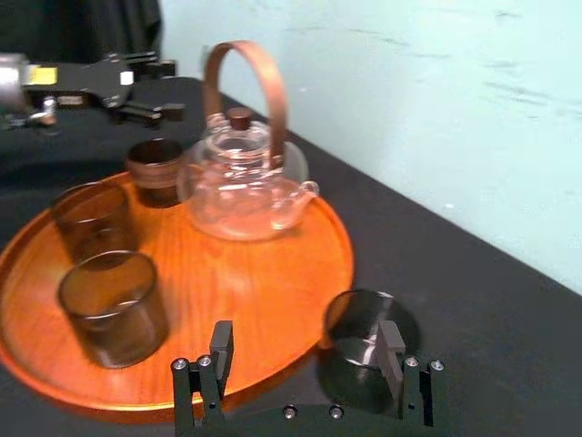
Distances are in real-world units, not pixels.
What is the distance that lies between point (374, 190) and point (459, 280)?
17.4 centimetres

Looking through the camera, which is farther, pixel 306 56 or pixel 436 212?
pixel 306 56

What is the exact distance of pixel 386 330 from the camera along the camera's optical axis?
17.1 centimetres

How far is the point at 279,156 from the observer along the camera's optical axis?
32.8 cm

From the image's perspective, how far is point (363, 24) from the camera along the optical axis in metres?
0.444

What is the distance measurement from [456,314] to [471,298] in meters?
0.029

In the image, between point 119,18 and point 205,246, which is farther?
point 119,18

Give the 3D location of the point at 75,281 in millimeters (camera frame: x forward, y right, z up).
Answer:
(258, -158, -42)

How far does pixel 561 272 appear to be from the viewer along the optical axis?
360 millimetres

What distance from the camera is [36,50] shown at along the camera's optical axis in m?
0.853

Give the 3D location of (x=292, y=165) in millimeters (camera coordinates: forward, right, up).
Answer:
(364, -1, 59)

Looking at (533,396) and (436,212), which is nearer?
(533,396)

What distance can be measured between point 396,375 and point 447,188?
1.084 feet

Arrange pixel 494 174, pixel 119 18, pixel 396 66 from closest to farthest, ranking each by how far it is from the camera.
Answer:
1. pixel 494 174
2. pixel 396 66
3. pixel 119 18

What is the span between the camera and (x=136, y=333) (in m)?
0.246

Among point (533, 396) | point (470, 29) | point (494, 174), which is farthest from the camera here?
point (494, 174)

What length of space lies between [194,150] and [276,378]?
246 millimetres

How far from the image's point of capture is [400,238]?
40.3cm

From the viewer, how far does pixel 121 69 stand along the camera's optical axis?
0.387m

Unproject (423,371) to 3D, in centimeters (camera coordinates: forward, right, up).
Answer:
(15.0, 5.5, -6.2)

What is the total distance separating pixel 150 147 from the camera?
1.432ft

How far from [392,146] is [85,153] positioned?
444 millimetres

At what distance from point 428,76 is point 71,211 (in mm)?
404
